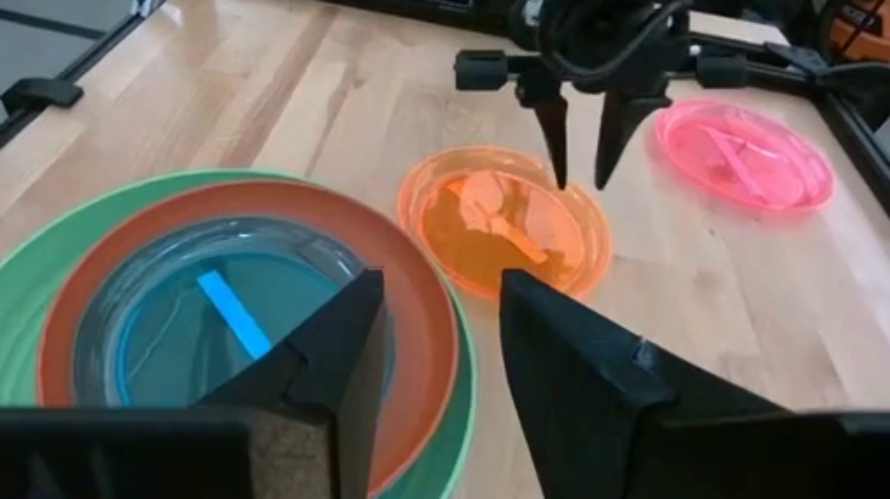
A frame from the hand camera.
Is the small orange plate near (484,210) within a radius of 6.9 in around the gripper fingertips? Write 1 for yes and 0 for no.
0
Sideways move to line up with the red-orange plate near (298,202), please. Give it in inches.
left 2.5
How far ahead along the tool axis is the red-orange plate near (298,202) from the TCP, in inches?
8.8
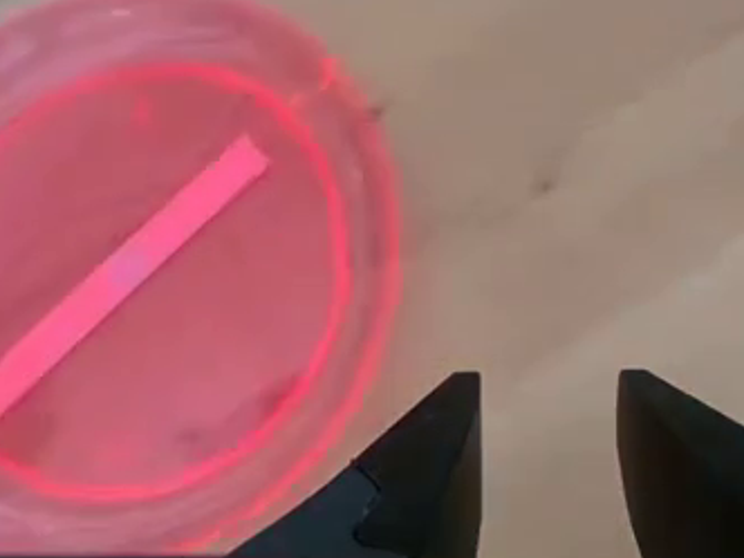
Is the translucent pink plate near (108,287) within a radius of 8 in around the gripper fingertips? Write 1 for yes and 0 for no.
1
